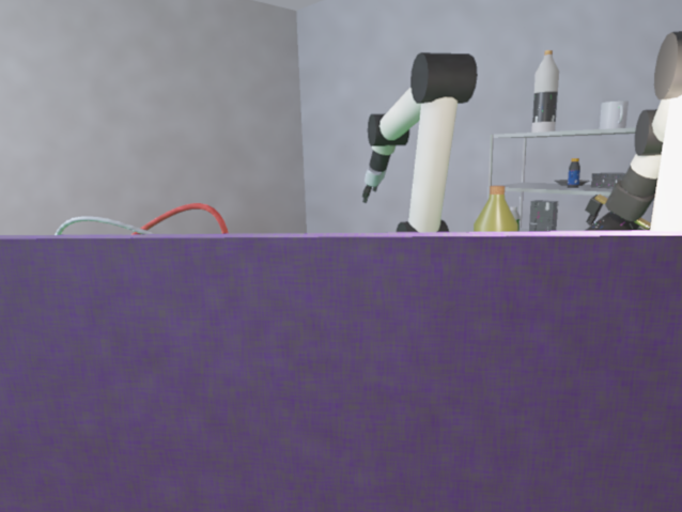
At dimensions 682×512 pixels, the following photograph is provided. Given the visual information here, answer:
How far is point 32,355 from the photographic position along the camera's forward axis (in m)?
0.49

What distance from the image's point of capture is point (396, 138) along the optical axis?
1.42 meters

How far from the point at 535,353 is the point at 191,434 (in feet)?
1.20

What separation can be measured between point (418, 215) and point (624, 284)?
0.74 metres

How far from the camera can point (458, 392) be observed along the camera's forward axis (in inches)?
17.32

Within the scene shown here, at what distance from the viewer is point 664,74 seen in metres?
0.51

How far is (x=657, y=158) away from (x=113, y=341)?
81.7cm

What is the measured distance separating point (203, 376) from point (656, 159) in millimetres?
745

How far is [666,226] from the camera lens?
1.752ft

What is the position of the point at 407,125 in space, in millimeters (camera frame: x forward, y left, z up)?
(1257, -190, 370)

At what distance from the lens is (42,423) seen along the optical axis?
511 mm

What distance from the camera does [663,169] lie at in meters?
0.53

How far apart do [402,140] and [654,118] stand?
0.86 meters

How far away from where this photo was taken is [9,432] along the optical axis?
1.703 feet

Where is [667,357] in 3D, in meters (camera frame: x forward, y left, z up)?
(0.406, -0.302, -0.094)

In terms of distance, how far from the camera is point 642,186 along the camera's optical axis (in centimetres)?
74.3

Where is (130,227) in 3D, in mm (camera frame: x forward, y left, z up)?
(963, 447, 62)
